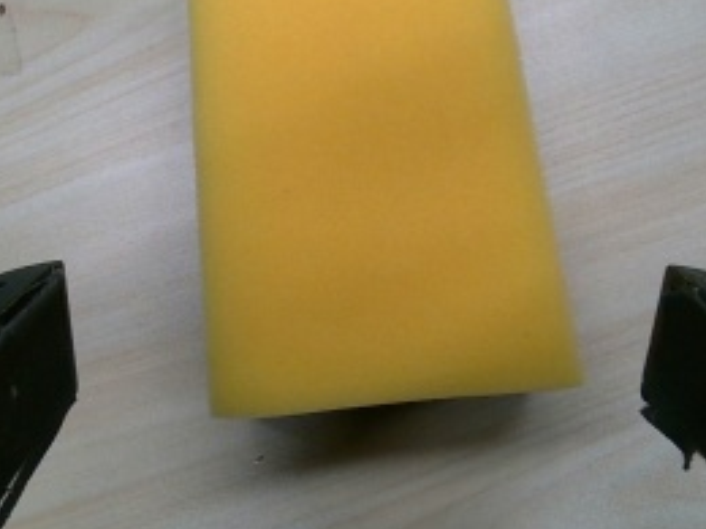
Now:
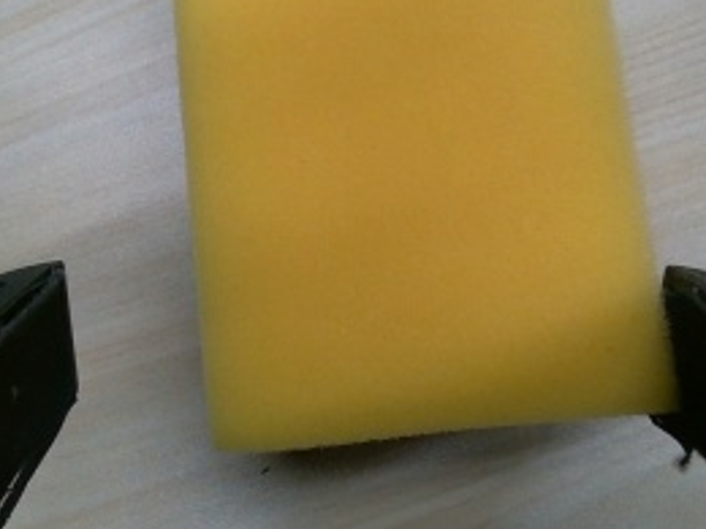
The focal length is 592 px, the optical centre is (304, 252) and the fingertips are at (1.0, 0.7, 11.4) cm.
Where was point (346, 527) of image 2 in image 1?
[329, 509]
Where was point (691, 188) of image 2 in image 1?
[618, 220]
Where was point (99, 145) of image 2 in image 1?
[129, 186]
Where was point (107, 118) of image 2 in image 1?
[137, 164]
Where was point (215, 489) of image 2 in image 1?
[215, 475]
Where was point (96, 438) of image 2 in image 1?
[116, 429]
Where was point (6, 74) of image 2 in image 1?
[59, 131]
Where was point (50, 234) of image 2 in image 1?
[86, 258]
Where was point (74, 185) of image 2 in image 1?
[108, 219]
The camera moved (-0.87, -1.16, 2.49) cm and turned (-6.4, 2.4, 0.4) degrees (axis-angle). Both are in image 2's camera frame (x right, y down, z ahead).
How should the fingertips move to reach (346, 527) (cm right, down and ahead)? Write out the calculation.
Same point in image 1: (329, 509)
Lens distortion: small
Corrected for the turn = (329, 509) rotated by (6.4, -2.4, -0.4) degrees = (305, 433)
Disparity in y = 433 - 527 = -94 px
Pixels from centre = 433 - 252 = 181 px
Depth = (focal length * move down - pixels from centre * move ahead) / disparity = (592 * (-1.16) - 181 * 2.49) / (-94) = (-686.72 - 450.69) / (-94) = -1137.41 / (-94) = 12.1 cm
Right of the camera = (x - centre x) * depth / focal length = (346 - 304) * 12.1 / 592 = 0.9 cm
Down from the camera = (y - centre y) * depth / focal length = (527 - 252) * 12.1 / 592 = 5.6 cm
Offset = (right, down, depth) - fingertips = (0.9, 5.6, 12.1) - (1.0, 0.7, 11.4) = (-0.1, 4.9, 0.7) cm
Between the fingers? no
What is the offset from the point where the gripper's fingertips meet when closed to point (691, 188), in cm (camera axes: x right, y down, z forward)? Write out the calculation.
Same point in image 1: (618, 220)
Lens distortion: small
Corrected for the turn = (618, 220) rotated by (6.4, -2.4, -0.4) degrees = (590, 152)
Disparity in x = 590 - 691 = -101 px
Pixels from centre = 590 - 304 = 286 px
Depth = (focal length * move right - pixels from centre * move ahead) / disparity = (592 * (-0.87) - 286 * 2.49) / (-101) = (-515.04 - 712.14) / (-101) = -1227.18 / (-101) = 12.2 cm
Right of the camera = (x - centre x) * depth / focal length = (691 - 304) * 12.2 / 592 = 8.0 cm
Down from the camera = (y - centre y) * depth / focal length = (188 - 252) * 12.2 / 592 = -1.3 cm
Offset = (right, down, depth) - fingertips = (8.0, -1.3, 12.2) - (1.0, 0.7, 11.4) = (7.0, -2.0, 0.8) cm
Between the fingers? no
